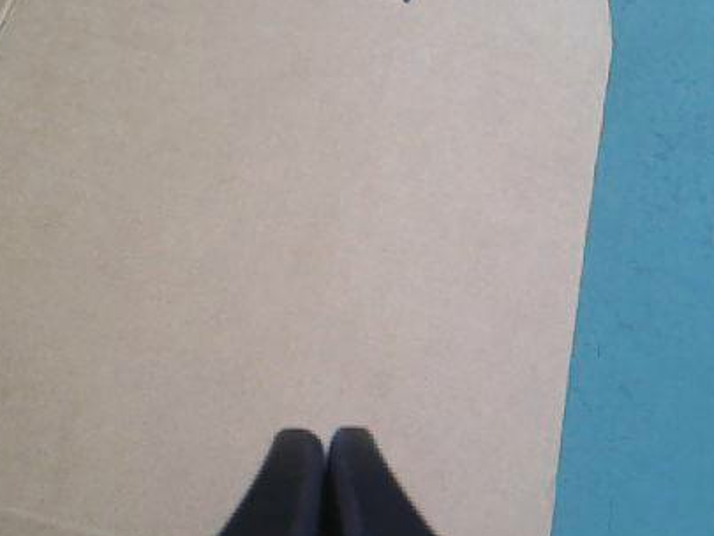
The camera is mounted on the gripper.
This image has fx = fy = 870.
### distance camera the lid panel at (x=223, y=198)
37.0 centimetres.

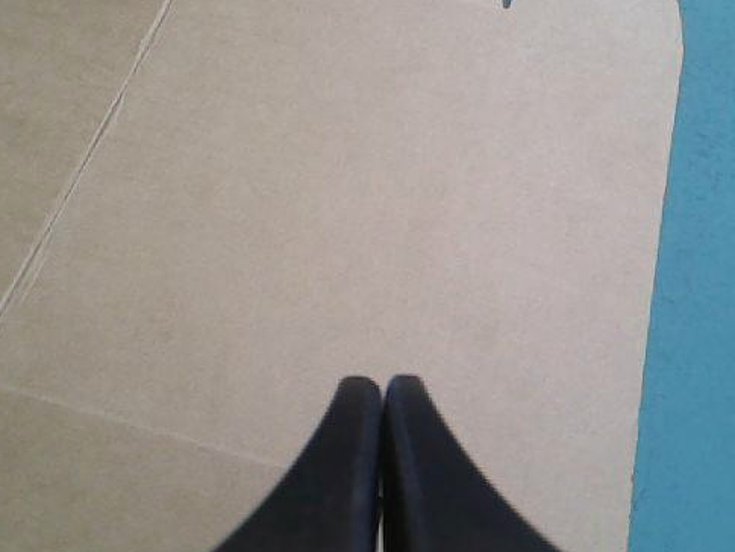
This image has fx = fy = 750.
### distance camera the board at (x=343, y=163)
36.1 centimetres.

